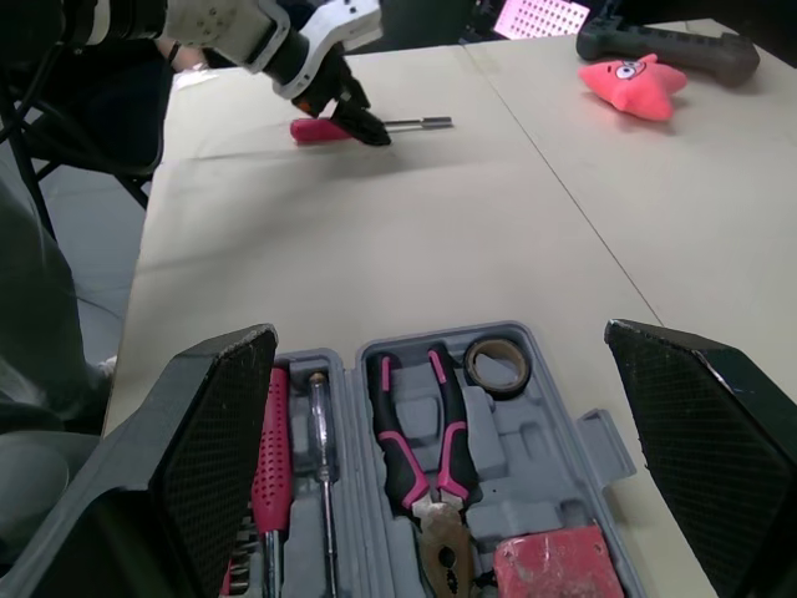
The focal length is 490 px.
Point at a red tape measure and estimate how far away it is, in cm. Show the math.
Pixel: (556, 568)
Opposite edges: (493, 561), (610, 561)
Span in the image = 610 - 493 = 117 px
Physical span ≈ 5.6 cm
Depth = focal length * physical span / span in the image = 490 * 5.6 / 117 = 23.5 cm
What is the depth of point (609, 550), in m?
0.242
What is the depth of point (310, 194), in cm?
45.8
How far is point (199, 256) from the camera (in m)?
0.409
